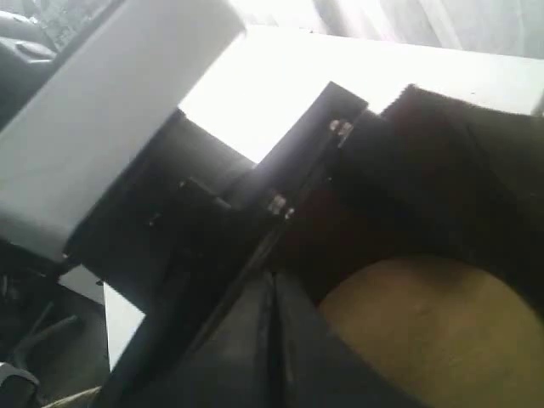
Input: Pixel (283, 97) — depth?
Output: 955 mm
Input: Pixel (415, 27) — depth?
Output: 903 mm
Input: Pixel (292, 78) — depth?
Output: 999 mm
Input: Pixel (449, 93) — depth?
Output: 617 mm
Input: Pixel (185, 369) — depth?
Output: 69 mm
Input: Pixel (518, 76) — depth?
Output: 553 mm
